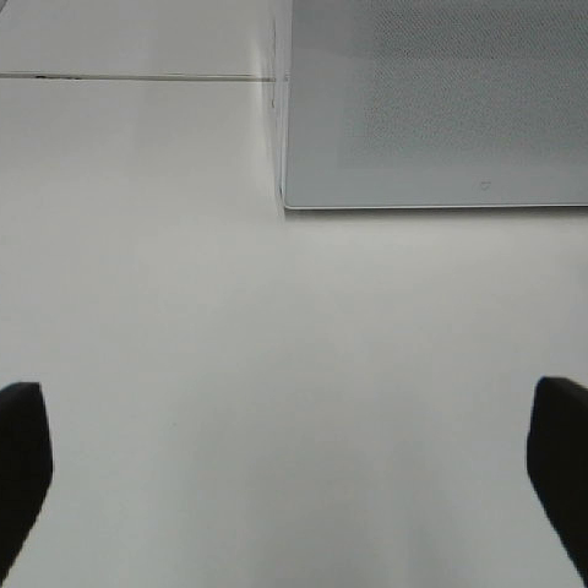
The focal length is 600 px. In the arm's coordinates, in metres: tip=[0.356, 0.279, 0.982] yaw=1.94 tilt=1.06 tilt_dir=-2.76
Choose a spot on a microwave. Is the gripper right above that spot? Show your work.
Microwave: pixel (480, 98)
Spot straight below the gripper: below the image
Error right in the image ~ 0.139 m
Error up in the image ~ 0.330 m
Image right, in the arm's axes = (cos(yaw), sin(yaw)) = (cos(1.94), sin(1.94)) = (-0.361, 0.933)
Image up, in the arm's axes = (-sin(yaw), cos(yaw)) = (-0.933, -0.361)
Move = error right * image right + error up * image up = 0.139 * (-0.361, 0.933) + 0.330 * (-0.933, -0.361) = (-0.358, 0.011) m
New position = tip + move = (0.356, 0.279) + (-0.358, 0.011) = (-0.002, 0.290) m
Distance to move = sqrt((-0.358)**2 + 0.011**2) = 0.358 m
Lined up (within 0.02 m)? 0.358 >= 0.02, so no
